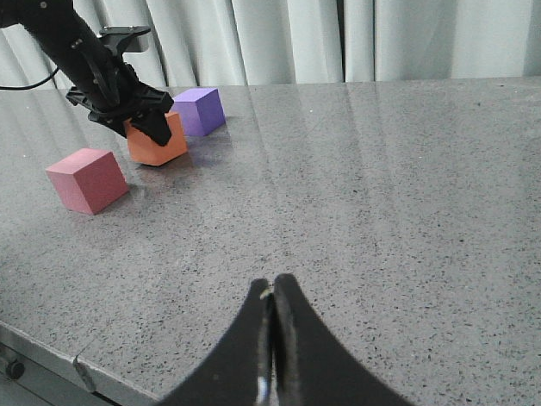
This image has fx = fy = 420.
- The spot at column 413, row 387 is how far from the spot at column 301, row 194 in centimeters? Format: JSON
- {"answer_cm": 24.1}
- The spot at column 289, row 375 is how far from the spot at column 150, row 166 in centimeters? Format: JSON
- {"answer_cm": 55.7}
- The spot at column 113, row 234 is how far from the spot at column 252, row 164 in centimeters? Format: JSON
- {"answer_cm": 18.6}
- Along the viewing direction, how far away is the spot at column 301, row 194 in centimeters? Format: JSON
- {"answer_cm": 45.1}
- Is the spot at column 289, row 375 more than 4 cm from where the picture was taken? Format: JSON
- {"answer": true}
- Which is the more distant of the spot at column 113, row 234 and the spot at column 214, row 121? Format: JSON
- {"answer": "spot at column 214, row 121"}
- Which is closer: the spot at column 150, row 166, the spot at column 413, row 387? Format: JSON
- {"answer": "spot at column 413, row 387"}
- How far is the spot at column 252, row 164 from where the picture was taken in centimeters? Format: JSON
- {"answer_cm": 53.8}
